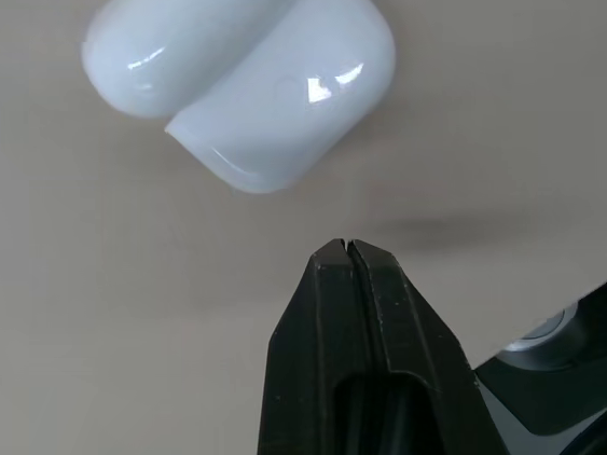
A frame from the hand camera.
How far do you reckon the white case near [272, 101] is from point [209, 245]? Measure in inches.
About 1.7 inches
Tell me which of the white case near [272, 101] and point [400, 322] sits nearer to the lens.
Point [400, 322]
Point [243, 265] is how far from point [143, 87]? Measure in inches.
About 2.1 inches
